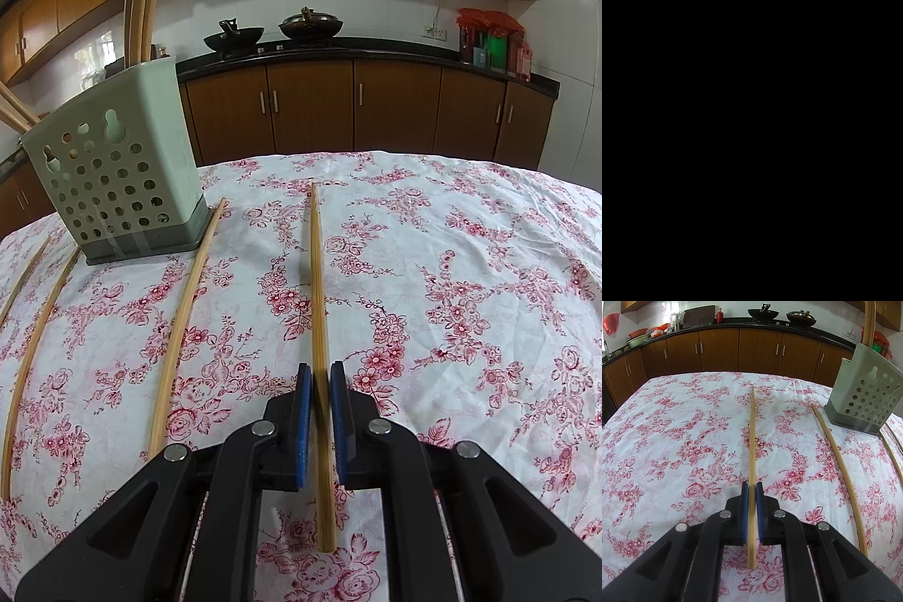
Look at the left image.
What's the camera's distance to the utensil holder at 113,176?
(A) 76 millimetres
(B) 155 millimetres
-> B
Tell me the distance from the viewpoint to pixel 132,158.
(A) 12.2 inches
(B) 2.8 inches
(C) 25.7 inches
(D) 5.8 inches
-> D
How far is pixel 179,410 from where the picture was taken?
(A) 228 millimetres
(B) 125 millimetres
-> B
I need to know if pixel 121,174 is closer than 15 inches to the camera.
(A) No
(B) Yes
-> B
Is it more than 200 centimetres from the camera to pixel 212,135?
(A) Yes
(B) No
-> B
